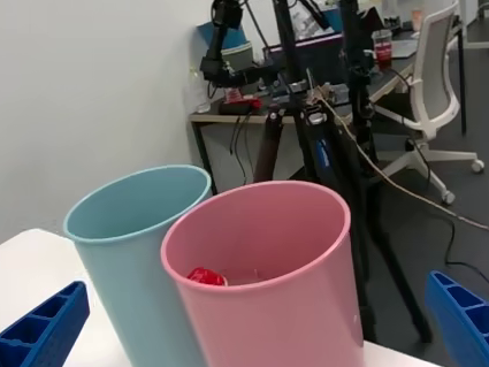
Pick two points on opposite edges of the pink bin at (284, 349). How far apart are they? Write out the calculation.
Actual span ≈ 13.8 cm
Opposite edges: (198, 337), (359, 319)
Span in the image = sqrt((359 - 198)^2 + (337 - 319)^2) = 162 px
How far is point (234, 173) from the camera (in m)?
2.319
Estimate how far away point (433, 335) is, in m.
1.528
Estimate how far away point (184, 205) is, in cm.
56.9
